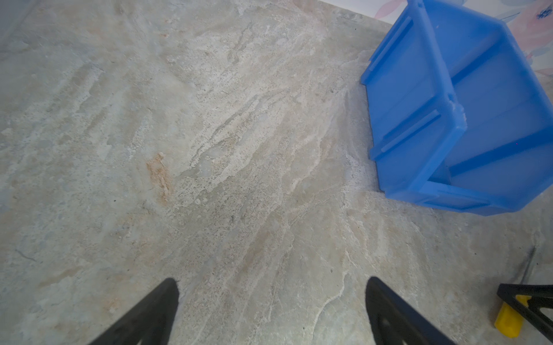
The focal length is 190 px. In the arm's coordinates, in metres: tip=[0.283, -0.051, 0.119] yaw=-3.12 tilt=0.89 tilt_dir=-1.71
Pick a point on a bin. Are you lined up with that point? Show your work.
Bin: pixel (419, 104)
Spot straight below the gripper: (248, 277)
Gap right in the image ≈ 0.159 m
Gap up in the image ≈ 0.153 m
Image right, in the arm's axes = (cos(yaw), sin(yaw)) = (cos(-3.12), sin(-3.12)) = (-1.000, -0.022)
Image up, in the arm's axes = (-sin(yaw), cos(yaw)) = (0.022, -1.000)
Move = gap right * image right + gap up * image up = 0.159 * (-1.000, -0.022) + 0.153 * (0.022, -1.000) = (-0.156, -0.156) m
Goal = tip + move = (0.283, -0.051) + (-0.156, -0.156) = (0.127, -0.207) m
Length of the move = sqrt((-0.156)^2 + (-0.156)^2) = 0.221 m
Lined up (within 0.02 m)? 0.221 >= 0.02, so no
